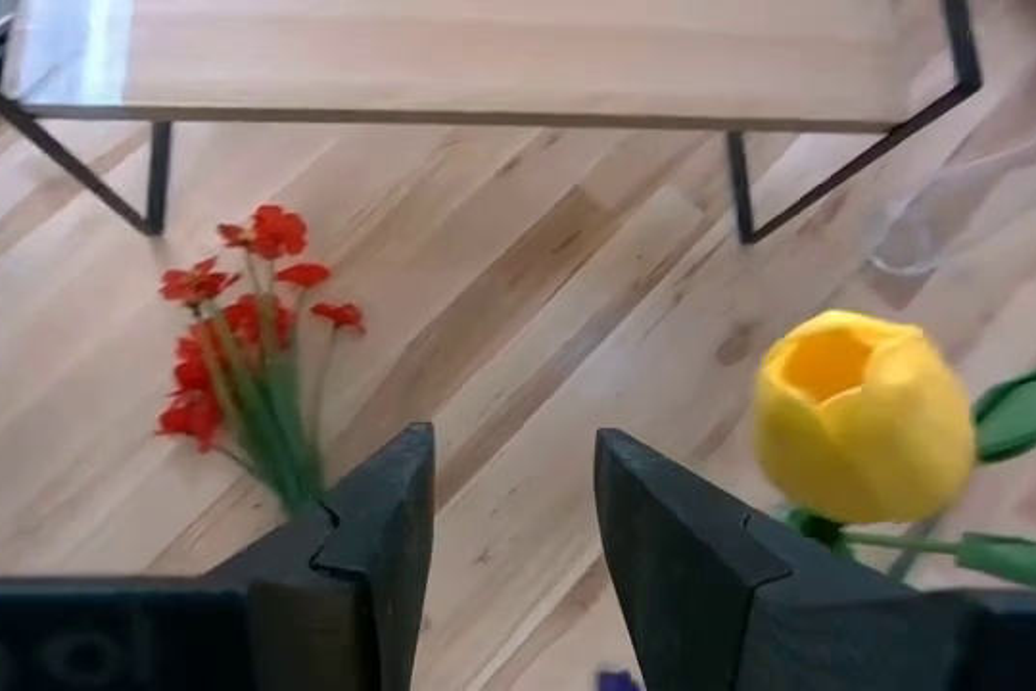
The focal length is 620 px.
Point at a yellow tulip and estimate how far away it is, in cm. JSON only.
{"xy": [866, 425], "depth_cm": 9.3}
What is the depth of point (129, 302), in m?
0.391
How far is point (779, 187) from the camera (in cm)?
43.7
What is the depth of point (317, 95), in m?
0.268
